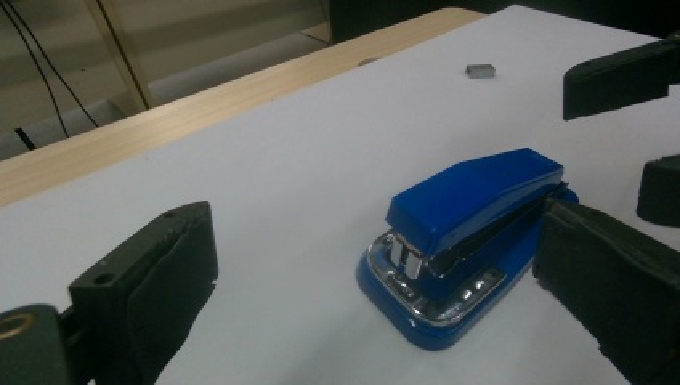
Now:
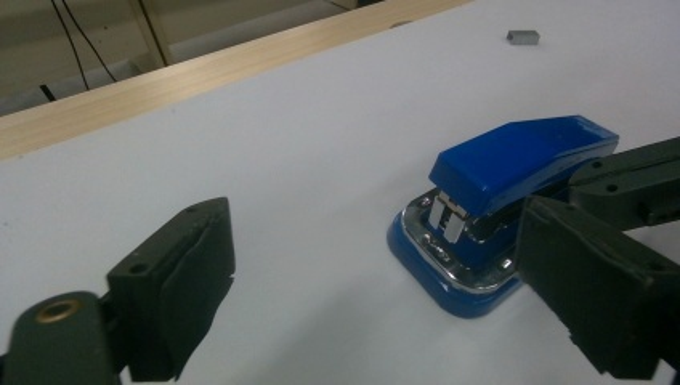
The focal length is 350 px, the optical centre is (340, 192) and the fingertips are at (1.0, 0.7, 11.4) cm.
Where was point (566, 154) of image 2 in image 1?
[513, 189]
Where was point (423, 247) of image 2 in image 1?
[388, 283]
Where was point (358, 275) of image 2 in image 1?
[328, 313]
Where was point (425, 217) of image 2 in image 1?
[388, 254]
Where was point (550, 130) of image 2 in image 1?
[497, 167]
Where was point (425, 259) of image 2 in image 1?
[391, 294]
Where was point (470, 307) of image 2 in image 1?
[436, 339]
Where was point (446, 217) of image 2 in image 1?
[405, 255]
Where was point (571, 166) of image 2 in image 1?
[518, 199]
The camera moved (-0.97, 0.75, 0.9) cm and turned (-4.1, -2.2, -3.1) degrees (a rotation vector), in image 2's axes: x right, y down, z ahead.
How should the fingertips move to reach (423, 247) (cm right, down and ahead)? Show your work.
Match in image 1: (388, 283)
Lens distortion: small
Without the rotation = (388, 283) rotated by (4.1, 2.2, 3.1) degrees = (397, 260)
Shift in x = 397 - 423 = -26 px
Pixels from centre = 397 - 340 = 57 px
Depth = (focal length · move right - pixels from centre · move ahead) / shift = (350 · (-0.97) - 57 · 0.9) / (-26) = (-339.5 - 51.3) / (-26) = -390.8 / (-26) = 15.0 cm
Right of the camera = (x - centre x) · depth / focal length = (423 - 340) · 15.0 / 350 = 3.6 cm
Down from the camera = (y - centre y) · depth / focal length = (247 - 192) · 15.0 / 350 = 2.4 cm
Offset = (right, down, depth) - fingertips = (3.6, 2.4, 15.0) - (1.0, 0.7, 11.4) = (2.6, 1.7, 3.6) cm
Between the fingers? no
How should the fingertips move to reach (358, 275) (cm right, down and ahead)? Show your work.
Match in image 1: (328, 313)
Lens distortion: small
Without the rotation = (328, 313) rotated by (4.1, 2.2, 3.1) degrees = (336, 285)
Shift in x = 336 - 358 = -22 px
Pixels from centre = 336 - 340 = -4 px
Depth = (focal length · move right - pixels from centre · move ahead) / shift = (350 · (-0.97) - (-4) · 0.9) / (-22) = (-339.5 - (-3.6)) / (-22) = -335.9 / (-22) = 15.3 cm
Right of the camera = (x - centre x) · depth / focal length = (358 - 340) · 15.3 / 350 = 0.8 cm
Down from the camera = (y - centre y) · depth / focal length = (275 - 192) · 15.3 / 350 = 3.6 cm
Offset = (right, down, depth) - fingertips = (0.8, 3.6, 15.3) - (1.0, 0.7, 11.4) = (-0.2, 2.9, 3.9) cm
Between the fingers? no
